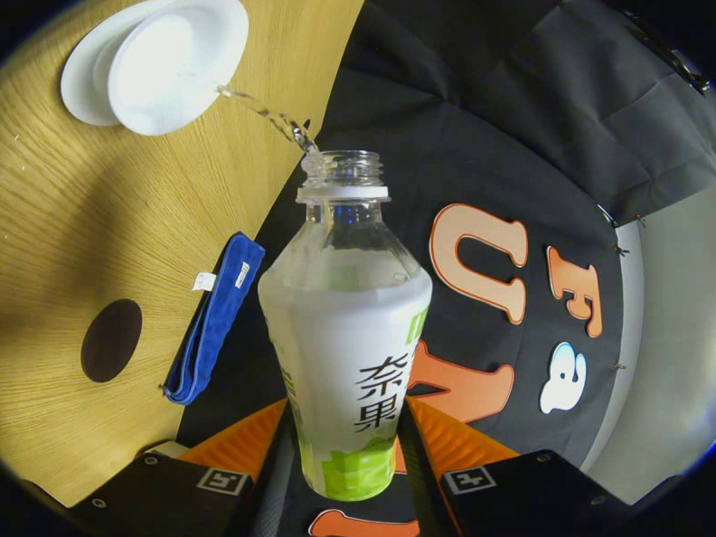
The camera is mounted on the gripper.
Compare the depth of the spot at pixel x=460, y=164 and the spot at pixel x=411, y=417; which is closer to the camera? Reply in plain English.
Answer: The spot at pixel x=411, y=417, by the look of it.
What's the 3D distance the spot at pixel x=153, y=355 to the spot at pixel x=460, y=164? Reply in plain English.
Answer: Straight line: 30.2 inches.
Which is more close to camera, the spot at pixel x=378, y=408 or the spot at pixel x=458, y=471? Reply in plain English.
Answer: It's the spot at pixel x=458, y=471.
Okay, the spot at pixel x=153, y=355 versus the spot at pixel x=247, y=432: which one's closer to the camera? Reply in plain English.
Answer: Pretty sure it's the spot at pixel x=247, y=432.
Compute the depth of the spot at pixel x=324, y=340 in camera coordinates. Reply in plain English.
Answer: Close to 3.1 inches.
